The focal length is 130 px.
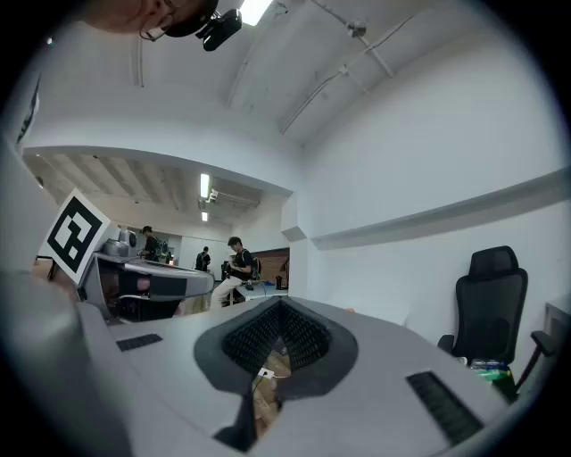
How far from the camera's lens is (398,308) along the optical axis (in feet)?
2.651

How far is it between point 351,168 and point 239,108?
74.48 inches

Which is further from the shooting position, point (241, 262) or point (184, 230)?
point (184, 230)

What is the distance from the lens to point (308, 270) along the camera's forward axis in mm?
1576

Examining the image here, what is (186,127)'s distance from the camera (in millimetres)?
1219

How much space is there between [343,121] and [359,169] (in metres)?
0.828

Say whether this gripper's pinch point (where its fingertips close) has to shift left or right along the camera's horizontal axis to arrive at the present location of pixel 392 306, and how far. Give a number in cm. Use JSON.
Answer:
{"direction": "right", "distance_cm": 90.4}

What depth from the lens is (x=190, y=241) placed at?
218.97 inches

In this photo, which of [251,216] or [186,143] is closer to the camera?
[186,143]

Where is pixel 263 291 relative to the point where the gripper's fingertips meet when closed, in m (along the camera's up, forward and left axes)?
(-0.851, 1.722, 0.299)

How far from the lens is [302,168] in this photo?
2070 millimetres

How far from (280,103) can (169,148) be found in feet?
5.360

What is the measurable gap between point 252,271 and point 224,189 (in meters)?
2.784

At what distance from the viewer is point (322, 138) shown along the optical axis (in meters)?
1.741

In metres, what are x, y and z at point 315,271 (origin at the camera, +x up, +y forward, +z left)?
(-0.539, 1.619, -0.382)

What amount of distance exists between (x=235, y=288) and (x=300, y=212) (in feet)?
5.336

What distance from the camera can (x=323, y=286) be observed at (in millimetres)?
1564

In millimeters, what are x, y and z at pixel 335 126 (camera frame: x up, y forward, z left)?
(1410, 1525, -702)

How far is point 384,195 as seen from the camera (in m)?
0.953

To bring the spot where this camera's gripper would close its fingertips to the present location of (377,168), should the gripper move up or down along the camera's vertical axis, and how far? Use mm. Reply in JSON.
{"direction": "up", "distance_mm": 602}

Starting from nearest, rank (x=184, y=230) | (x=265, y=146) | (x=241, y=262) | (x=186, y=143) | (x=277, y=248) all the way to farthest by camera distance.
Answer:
(x=186, y=143)
(x=265, y=146)
(x=241, y=262)
(x=277, y=248)
(x=184, y=230)

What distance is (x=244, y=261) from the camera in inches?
86.71

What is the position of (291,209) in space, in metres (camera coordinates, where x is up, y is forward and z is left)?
(0.270, 1.848, -0.089)

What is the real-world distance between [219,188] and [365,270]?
4.138 metres

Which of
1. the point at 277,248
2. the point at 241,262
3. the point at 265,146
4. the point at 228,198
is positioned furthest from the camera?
the point at 228,198

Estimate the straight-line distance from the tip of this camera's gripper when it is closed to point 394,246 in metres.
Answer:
1.273

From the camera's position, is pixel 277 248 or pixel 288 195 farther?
pixel 277 248
